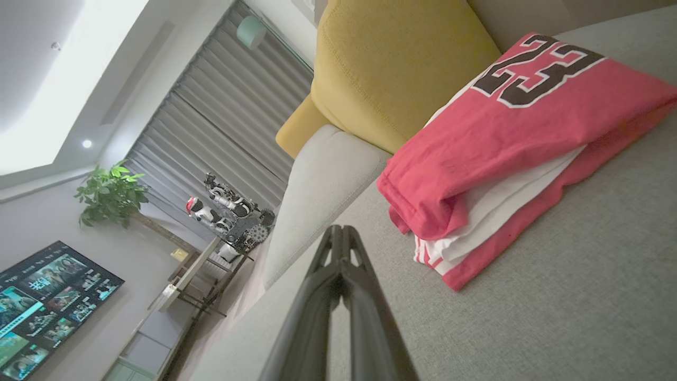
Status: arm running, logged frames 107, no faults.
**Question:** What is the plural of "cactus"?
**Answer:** The plural is "cacti" or "cactuses".

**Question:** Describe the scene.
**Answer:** A tilted view of a living room shows folded red clothing with a number on a grey sofa, with yellow and grey cushions behind it. In the background are grey curtains, a leafy green plant and a lit screen on the wall. The gripper's dark fingers reach in from the bottom.

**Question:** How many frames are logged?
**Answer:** 107 frames are logged.

**Question:** Which of these is closer to the viewer: the surface at (215, 280) or the garment seen at (502, 148)?
**Answer:** the garment seen at (502, 148)

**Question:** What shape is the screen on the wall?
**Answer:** The screen is rectangular.

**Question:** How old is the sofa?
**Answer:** Can't tell from a photo.

